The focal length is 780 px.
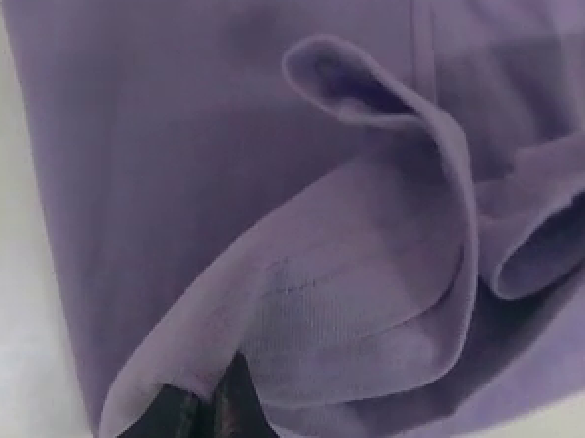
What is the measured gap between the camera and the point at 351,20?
245mm

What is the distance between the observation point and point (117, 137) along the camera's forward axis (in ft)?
0.745

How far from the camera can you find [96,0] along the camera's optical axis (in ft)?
0.698

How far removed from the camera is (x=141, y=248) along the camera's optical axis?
240 mm

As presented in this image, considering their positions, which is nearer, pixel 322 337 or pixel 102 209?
pixel 322 337

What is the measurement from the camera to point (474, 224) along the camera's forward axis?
16.9cm

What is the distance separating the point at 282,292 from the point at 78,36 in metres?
0.106

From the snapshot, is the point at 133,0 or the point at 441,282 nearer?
the point at 441,282

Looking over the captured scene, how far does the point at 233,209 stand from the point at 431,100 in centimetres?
7.7

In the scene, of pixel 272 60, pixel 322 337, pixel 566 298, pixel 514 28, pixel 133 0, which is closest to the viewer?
pixel 322 337

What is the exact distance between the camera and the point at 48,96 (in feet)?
0.708

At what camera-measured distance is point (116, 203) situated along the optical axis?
23.3cm

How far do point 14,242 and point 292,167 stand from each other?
8.9cm

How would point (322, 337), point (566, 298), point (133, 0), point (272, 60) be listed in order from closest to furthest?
point (322, 337) → point (566, 298) → point (133, 0) → point (272, 60)

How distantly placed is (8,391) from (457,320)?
0.498 ft

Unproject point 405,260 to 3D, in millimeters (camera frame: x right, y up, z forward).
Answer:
(23, -9, 162)

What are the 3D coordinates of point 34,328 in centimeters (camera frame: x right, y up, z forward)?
(-8.1, -3.4, 23.8)

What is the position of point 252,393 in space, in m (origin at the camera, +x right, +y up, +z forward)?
(-0.006, -0.027, 0.121)

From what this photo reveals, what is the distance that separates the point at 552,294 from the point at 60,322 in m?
0.145

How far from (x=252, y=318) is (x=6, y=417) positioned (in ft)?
0.449

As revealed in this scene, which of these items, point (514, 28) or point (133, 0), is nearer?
point (133, 0)

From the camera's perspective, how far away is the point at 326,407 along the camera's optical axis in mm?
159

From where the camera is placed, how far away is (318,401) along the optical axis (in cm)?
15.5
